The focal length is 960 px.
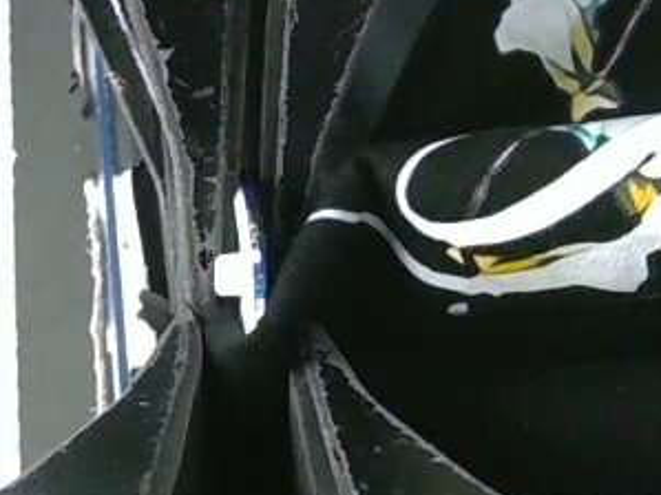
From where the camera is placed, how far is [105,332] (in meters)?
0.290

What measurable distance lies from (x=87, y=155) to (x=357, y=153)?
208mm

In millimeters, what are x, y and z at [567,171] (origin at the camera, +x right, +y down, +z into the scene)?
(28, -9, 118)

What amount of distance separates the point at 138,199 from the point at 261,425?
185 millimetres

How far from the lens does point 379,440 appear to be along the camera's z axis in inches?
3.81

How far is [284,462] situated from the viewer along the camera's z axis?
4.90 inches

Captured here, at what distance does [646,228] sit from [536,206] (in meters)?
0.013

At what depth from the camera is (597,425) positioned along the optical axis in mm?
134

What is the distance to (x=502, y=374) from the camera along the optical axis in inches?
5.36

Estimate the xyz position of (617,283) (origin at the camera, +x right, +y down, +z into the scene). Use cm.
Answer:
(3.5, 0.4, 11.9)

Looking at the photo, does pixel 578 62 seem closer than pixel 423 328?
No

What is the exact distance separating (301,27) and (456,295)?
40 millimetres

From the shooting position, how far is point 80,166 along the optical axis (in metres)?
0.323

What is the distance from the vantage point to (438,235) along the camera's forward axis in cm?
12.5

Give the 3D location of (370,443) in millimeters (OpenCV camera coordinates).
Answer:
(4, 19, 96)

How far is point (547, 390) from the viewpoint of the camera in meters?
0.135

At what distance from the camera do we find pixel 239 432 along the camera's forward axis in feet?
0.413

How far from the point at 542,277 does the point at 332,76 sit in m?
0.037
